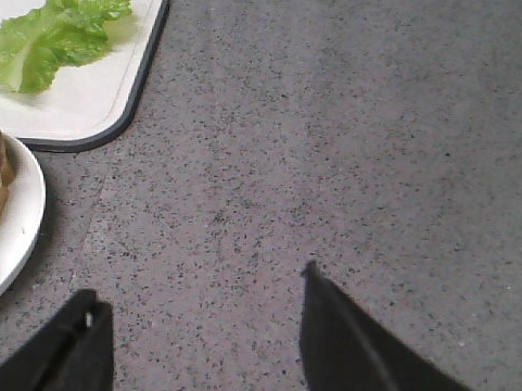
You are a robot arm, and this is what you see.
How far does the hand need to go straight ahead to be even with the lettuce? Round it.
38 cm
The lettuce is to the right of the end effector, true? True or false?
false
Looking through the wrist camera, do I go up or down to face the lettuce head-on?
up
